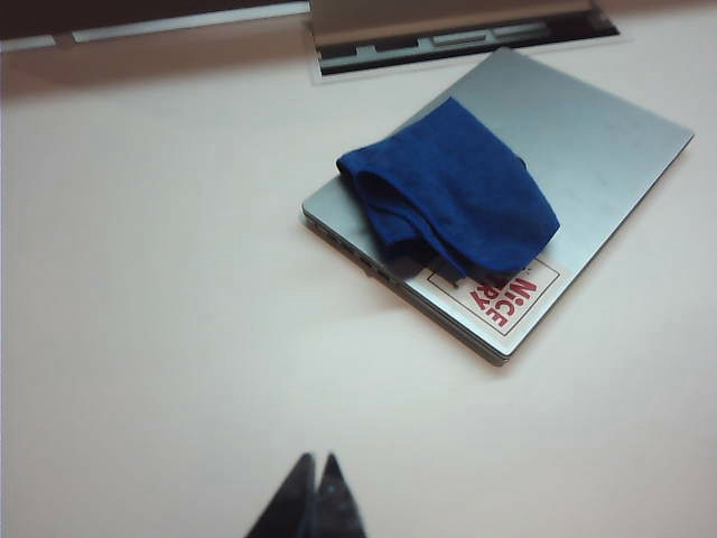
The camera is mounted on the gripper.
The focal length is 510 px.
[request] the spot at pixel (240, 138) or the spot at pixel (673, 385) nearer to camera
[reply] the spot at pixel (673, 385)
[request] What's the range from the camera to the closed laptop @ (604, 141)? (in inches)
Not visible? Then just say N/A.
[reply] 19.4in
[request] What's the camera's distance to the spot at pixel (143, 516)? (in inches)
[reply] 13.3in
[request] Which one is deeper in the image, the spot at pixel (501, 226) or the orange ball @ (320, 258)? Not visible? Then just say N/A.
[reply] N/A
